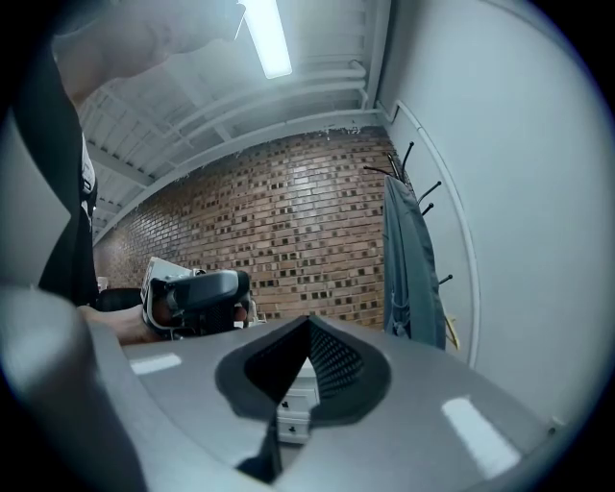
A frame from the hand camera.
- the spot at pixel (255, 229) camera range (inches): 44.1
- farther of the spot at pixel (241, 132) and the spot at pixel (340, 251): spot at pixel (241, 132)
- the spot at pixel (377, 308) / the spot at pixel (340, 251) distance (inches): 19.3
- Distance (the spot at pixel (255, 229), the spot at pixel (431, 247)) (inches): 44.1
- camera-to-spot at pixel (431, 247) distance (inches): 17.0
- the spot at pixel (329, 308) depth from viewpoint (inches): 38.1
